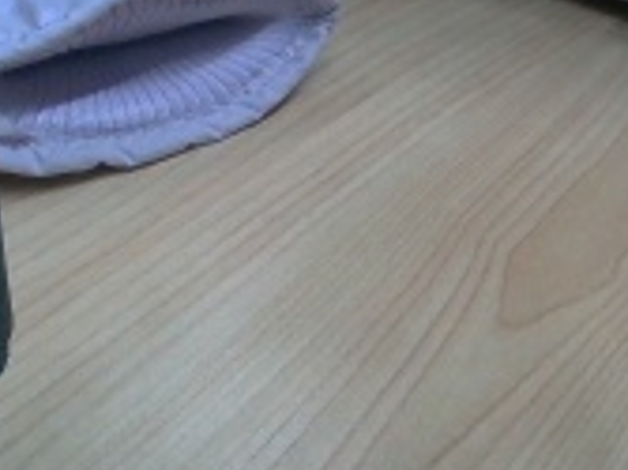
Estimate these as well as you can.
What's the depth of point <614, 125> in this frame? 242 mm
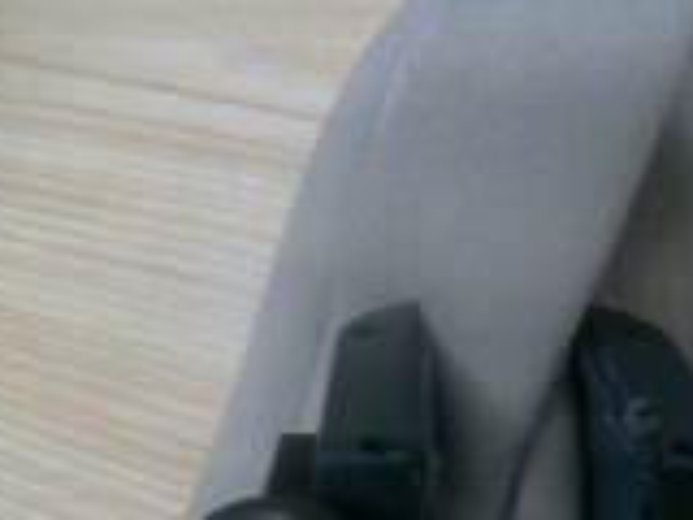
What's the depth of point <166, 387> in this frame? 144 mm
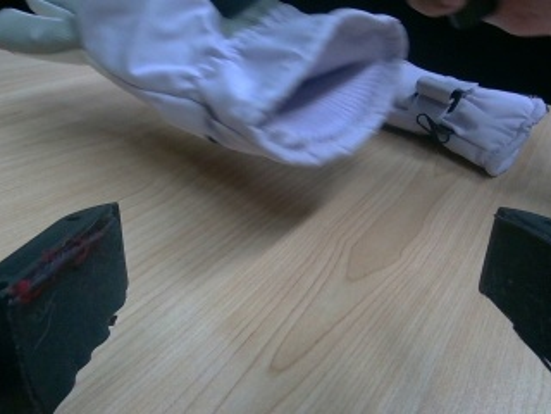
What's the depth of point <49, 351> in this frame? 63 mm
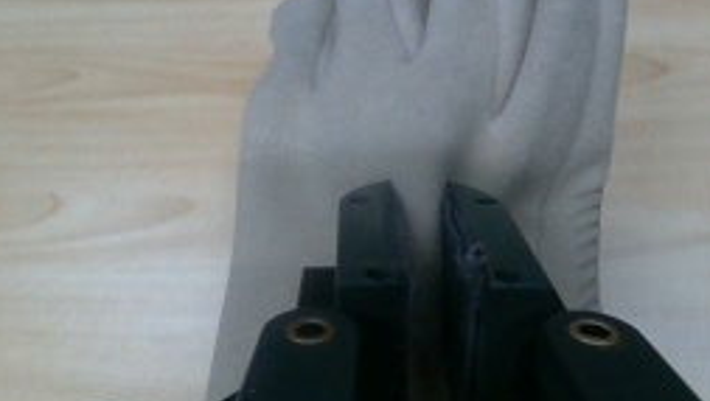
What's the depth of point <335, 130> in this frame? 112 mm
